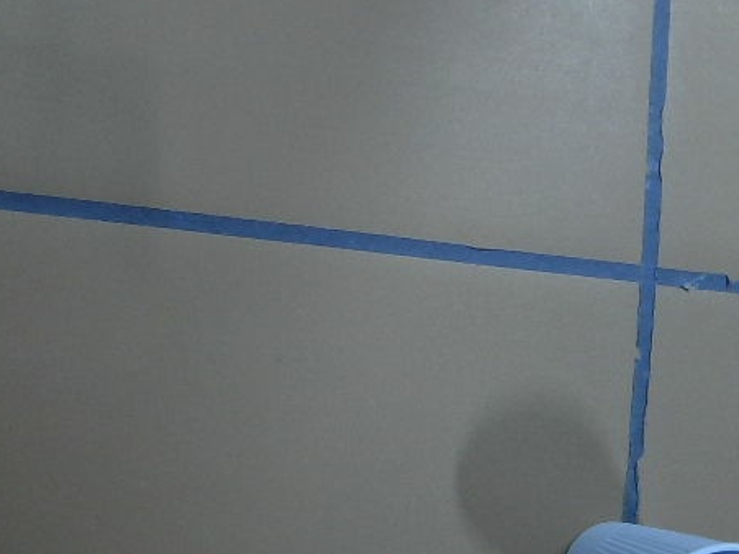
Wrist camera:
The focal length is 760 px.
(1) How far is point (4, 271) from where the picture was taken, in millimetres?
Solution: 381
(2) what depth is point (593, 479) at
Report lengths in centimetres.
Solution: 41.3
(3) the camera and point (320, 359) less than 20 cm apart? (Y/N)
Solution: N.
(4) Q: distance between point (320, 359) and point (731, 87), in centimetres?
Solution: 28.3
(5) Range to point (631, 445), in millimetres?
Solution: 418
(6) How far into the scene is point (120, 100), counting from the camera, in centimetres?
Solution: 39.8
